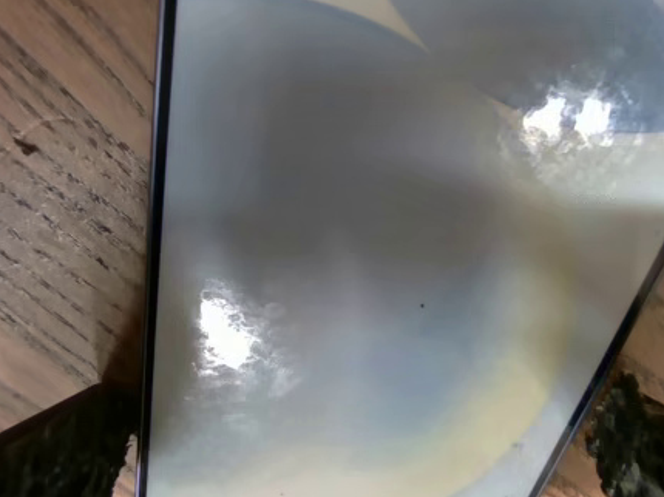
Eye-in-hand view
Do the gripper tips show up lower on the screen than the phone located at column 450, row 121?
Yes.

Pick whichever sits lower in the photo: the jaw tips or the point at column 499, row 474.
The point at column 499, row 474.

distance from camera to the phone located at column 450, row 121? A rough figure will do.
8 cm.

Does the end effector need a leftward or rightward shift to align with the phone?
Right.

